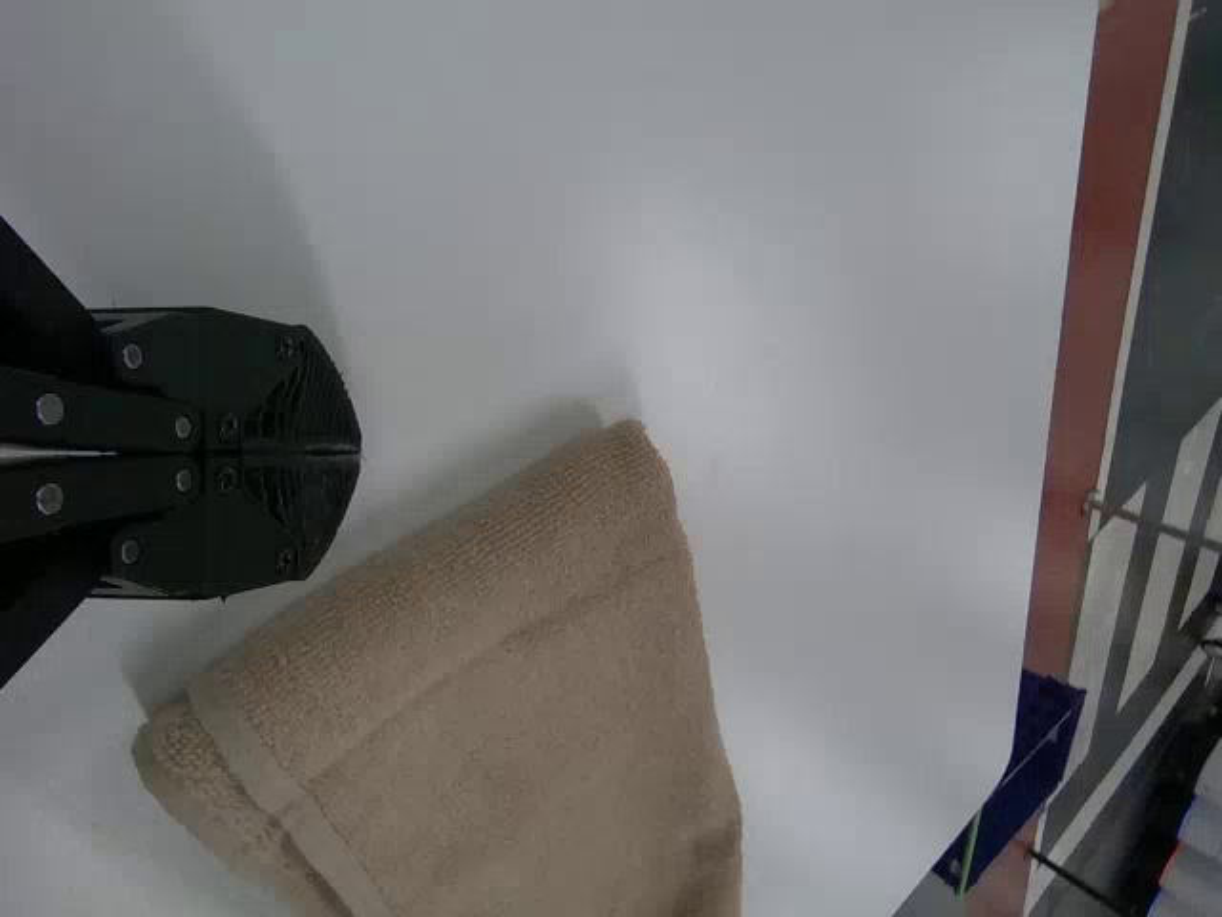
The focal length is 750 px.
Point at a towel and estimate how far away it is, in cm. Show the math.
Location: (472, 726)
Edges: (139, 774), (707, 663)
Apparent size = √((707 − 139)² + (774 − 663)²) = 579 px
Actual size ≈ 20.3 cm
Depth = focal length × actual size / apparent size = 750 × 20.3 / 579 = 26.3 cm
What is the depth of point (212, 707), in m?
0.19
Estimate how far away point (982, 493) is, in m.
0.50
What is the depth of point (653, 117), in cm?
24.8
